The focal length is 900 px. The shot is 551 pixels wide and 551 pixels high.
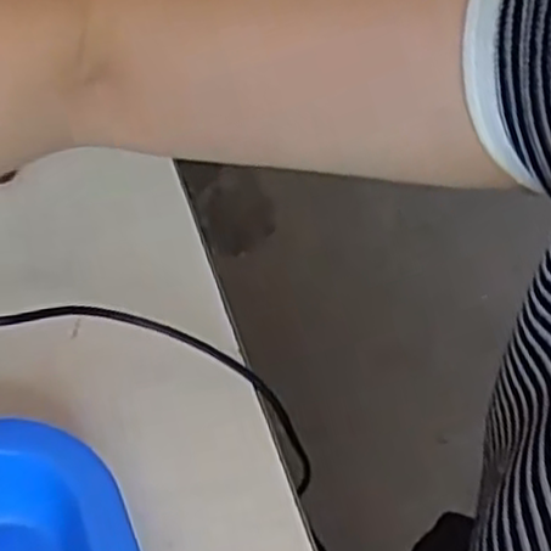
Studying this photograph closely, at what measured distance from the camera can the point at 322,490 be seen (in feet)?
4.87

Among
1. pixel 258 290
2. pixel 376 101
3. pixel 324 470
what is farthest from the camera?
pixel 324 470

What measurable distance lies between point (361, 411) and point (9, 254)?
109.9cm

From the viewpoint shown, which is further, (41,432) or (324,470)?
(324,470)

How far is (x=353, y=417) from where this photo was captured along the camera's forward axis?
4.785 ft

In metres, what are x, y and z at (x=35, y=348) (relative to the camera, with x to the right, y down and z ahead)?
(-0.100, 0.030, 0.371)

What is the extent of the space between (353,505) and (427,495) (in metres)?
0.13

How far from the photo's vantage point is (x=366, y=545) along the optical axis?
1511 millimetres

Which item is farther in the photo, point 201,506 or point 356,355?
point 356,355

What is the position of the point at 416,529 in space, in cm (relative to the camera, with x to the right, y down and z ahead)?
(23.9, 43.1, 152.3)

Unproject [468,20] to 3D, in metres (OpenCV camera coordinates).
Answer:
(0.053, -0.069, 0.246)

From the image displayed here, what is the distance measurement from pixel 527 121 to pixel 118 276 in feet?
0.76

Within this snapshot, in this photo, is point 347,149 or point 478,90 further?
point 347,149

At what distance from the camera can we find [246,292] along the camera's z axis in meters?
1.31

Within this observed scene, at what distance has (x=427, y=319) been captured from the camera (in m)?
1.42

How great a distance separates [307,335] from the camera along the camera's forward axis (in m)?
1.39

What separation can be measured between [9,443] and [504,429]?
16.8cm

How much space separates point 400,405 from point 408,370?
6.5 centimetres

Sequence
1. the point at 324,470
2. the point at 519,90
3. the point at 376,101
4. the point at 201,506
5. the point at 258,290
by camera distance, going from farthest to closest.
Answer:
the point at 324,470, the point at 258,290, the point at 201,506, the point at 376,101, the point at 519,90

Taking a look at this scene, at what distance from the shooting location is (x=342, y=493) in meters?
1.49

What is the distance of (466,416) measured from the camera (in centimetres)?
149.5

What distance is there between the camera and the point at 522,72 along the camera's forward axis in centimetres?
24.1

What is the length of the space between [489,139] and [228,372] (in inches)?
6.12
